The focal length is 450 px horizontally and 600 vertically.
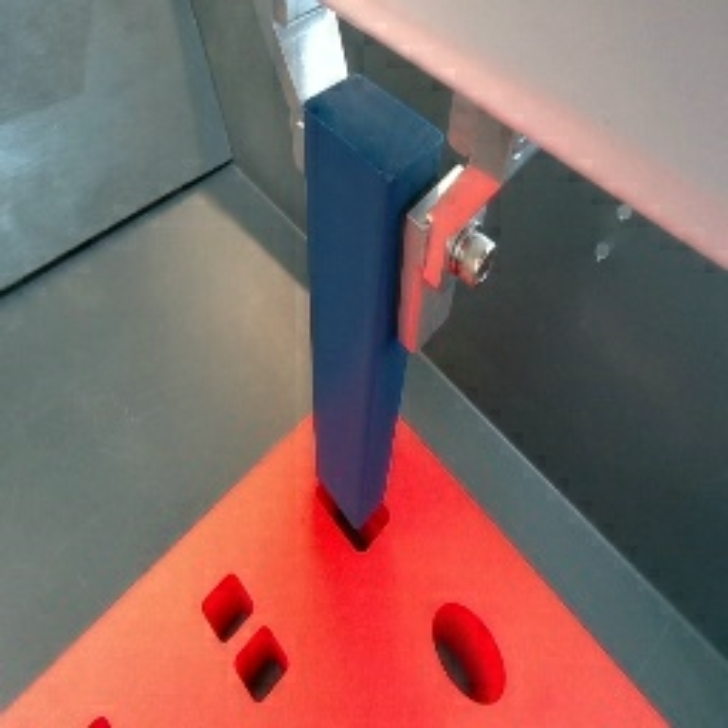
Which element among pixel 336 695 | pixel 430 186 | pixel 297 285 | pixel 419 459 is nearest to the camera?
pixel 430 186

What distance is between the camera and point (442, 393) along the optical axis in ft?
1.088

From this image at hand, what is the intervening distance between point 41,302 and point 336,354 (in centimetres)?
29.3

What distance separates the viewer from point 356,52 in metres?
0.308

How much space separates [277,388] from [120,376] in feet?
0.359

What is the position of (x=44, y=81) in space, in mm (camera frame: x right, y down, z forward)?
(-245, -167, 346)

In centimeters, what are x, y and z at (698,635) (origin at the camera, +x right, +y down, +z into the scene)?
(20.8, 12.4, 26.7)

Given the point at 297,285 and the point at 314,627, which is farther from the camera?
the point at 297,285

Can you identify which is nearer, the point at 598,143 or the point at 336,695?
the point at 598,143

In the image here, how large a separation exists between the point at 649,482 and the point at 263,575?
229 millimetres

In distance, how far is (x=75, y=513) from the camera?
0.867ft

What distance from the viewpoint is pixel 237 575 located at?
20.9 centimetres

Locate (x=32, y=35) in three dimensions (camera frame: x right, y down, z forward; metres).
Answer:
(-0.251, -0.191, 0.342)

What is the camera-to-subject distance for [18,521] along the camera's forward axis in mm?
259

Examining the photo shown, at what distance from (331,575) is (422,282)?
0.133m

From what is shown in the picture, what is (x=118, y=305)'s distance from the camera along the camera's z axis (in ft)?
1.112

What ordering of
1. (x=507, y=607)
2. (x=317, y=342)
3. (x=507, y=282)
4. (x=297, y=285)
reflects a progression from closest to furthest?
(x=317, y=342) < (x=507, y=607) < (x=507, y=282) < (x=297, y=285)

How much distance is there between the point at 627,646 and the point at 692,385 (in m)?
0.121

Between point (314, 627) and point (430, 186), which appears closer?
point (430, 186)

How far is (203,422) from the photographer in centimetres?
30.1

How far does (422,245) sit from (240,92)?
34.9 cm

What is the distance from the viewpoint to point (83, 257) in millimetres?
359

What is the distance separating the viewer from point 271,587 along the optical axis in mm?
208
